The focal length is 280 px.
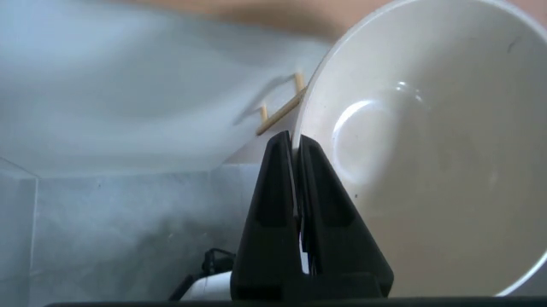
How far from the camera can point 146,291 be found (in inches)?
30.12

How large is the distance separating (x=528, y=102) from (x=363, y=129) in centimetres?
7.8

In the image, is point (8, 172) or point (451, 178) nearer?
point (451, 178)

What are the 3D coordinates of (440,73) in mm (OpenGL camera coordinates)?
(92, 46, -152)

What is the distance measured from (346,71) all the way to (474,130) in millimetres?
82

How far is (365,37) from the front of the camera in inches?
5.01

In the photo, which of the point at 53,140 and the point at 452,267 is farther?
the point at 53,140

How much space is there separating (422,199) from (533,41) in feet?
0.300

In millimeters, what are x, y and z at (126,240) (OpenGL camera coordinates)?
(-405, -227, -762)

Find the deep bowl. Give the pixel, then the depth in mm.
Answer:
(427,153), 167 mm

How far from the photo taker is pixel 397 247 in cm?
15.5

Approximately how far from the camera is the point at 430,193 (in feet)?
0.541

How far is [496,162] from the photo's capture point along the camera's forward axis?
0.490ft

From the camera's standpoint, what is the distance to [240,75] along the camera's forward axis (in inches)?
10.50

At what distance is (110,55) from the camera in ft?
0.688

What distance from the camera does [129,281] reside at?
0.754 m

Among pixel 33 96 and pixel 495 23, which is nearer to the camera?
pixel 495 23

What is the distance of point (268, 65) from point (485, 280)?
215 millimetres
